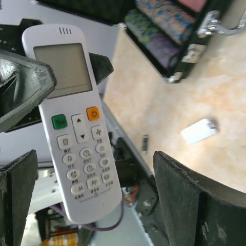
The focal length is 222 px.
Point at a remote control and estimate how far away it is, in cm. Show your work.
Position in the image: (75, 118)
Endpoints: (49, 24), (98, 218)
Size in the image = sqrt((98 - 49)**2 + (218 - 24)**2) = 200 px
Physical size ~ 14.3 cm
Depth = focal length * physical size / size in the image = 222 * 14.3 / 200 = 15.9 cm
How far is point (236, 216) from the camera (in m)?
0.060
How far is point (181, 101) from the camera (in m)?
0.383
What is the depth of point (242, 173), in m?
0.286
